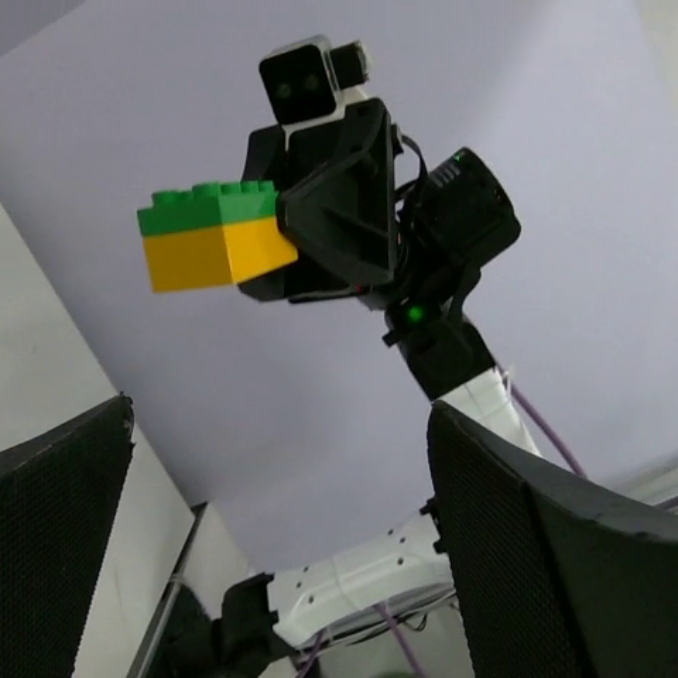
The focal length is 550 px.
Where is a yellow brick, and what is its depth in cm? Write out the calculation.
Position in the image: (233, 253)
Edges: (217, 227), (226, 284)
Size in the image = sqrt((226 - 217)^2 + (284 - 227)^2) = 58 px
Real size ≈ 1.9 cm
Distance from the camera = focal length * real size / size in the image = 550 * 1.9 / 58 = 18.0 cm
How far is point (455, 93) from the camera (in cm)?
74.0
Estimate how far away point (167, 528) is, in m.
0.758
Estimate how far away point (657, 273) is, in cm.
78.9
